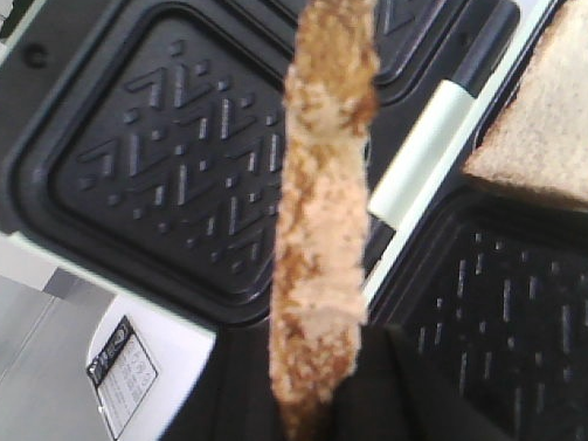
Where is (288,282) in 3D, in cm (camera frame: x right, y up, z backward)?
(-0.1, -1.0, -9.5)

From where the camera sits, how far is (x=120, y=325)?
0.598m

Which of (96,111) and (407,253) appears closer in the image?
(96,111)

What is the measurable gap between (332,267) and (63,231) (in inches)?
6.66

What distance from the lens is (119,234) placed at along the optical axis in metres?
0.244

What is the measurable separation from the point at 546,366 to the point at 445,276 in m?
0.061

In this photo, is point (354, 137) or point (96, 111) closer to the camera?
point (354, 137)

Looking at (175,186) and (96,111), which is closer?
(96,111)

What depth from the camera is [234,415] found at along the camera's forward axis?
0.093 m

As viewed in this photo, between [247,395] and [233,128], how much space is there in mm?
174

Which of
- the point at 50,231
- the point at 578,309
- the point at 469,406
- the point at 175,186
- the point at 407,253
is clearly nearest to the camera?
the point at 469,406

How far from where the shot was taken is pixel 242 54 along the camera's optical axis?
250 mm

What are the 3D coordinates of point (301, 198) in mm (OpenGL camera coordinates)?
(1, 4, -95)

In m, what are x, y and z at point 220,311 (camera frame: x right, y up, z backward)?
(-0.034, -0.042, -0.265)

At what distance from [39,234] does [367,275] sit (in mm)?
149

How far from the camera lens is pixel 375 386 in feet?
0.327

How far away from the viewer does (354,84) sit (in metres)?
0.095

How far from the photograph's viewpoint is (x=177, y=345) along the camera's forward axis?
0.500 metres

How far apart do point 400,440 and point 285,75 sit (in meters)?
0.198

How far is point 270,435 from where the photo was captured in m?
0.089

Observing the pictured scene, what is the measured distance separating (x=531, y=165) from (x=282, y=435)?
167mm

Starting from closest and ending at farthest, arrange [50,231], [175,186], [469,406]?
1. [469,406]
2. [50,231]
3. [175,186]

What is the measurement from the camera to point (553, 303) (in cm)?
21.4
